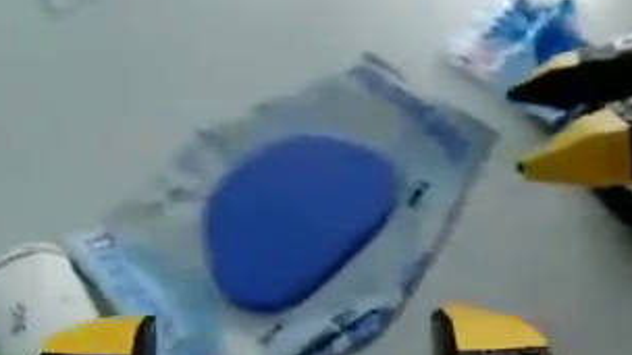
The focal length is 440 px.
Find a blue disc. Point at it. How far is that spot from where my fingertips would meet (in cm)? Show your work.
Where the fingertips would meet: at (271, 299), depth ~ 12.4 cm
Blue disc: at (306, 200), depth ~ 21.9 cm
Ahead = object depth - fingertip depth = 21.9 - 12.4 = 9.5 cm
Right of the fingertips ~ 1.6 cm
Down from the fingertips ~ -1.5 cm
Straight-line distance = sqrt(ahead**2 + right**2 + down**2) = sqrt(9.5**2 + 1.6**2 + (-1.5)**2) = 9.7 cm
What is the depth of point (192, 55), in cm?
30.4
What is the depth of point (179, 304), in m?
0.183
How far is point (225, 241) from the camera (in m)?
0.202
